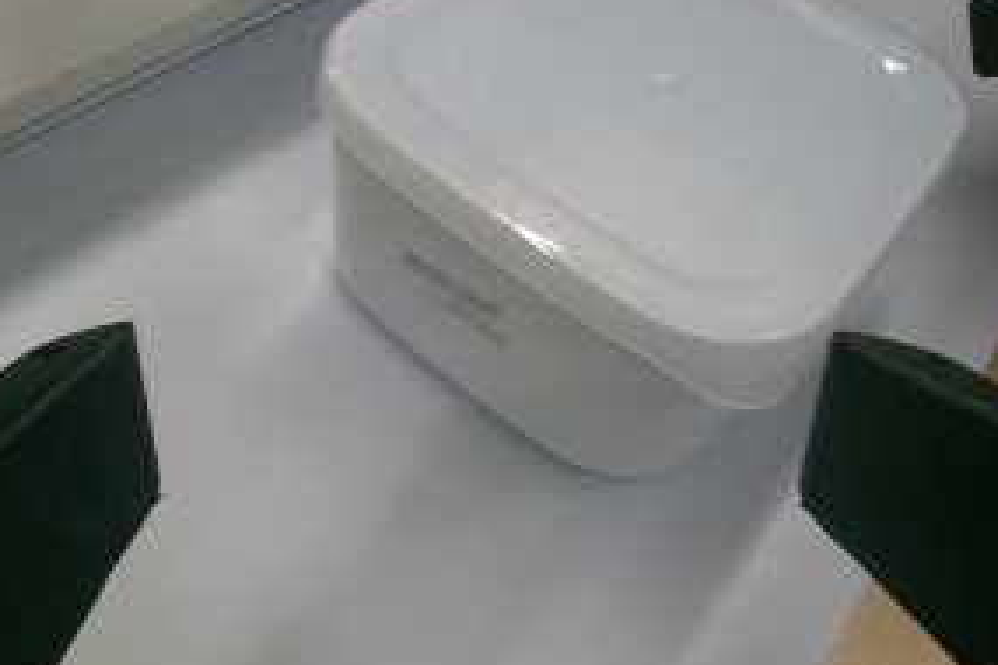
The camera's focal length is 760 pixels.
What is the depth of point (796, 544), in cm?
17.7
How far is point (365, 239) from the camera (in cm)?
17.0
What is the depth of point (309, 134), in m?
0.23
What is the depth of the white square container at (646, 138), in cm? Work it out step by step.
Actual span ≈ 11.0 cm
Edges: (370, 6), (836, 317)
Apparent span = sqrt((836 - 370)^2 + (317 - 6)^2) = 560 px
Depth = focal length * actual span / apparent span = 760 * 11.0 / 560 = 14.9 cm
